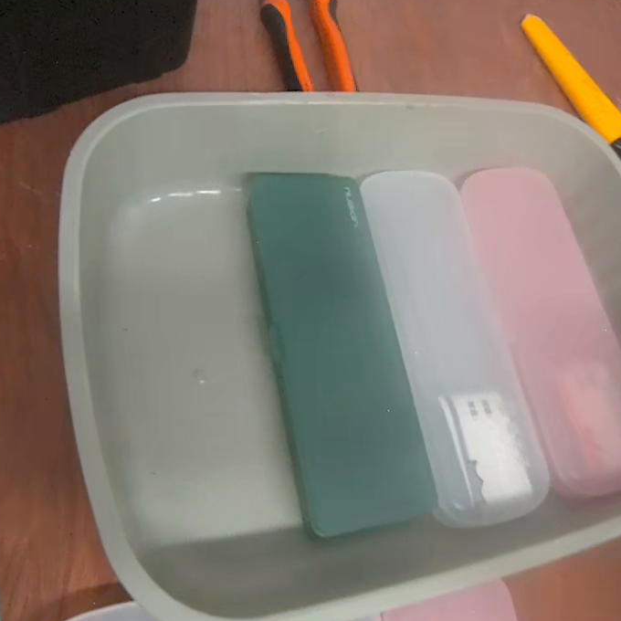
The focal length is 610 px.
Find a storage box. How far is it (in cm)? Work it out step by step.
Position in the image: (175, 414)
Endpoints: (327, 94), (440, 593)
Size in the image = sqrt((440 - 327)^2 + (593 - 94)^2) = 512 px
True size: about 26.0 cm
Distance from the camera = focal length * true size / size in the image = 610 * 26.0 / 512 = 31.0 cm
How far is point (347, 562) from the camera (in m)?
0.304
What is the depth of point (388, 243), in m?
0.389
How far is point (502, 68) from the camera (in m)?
0.517
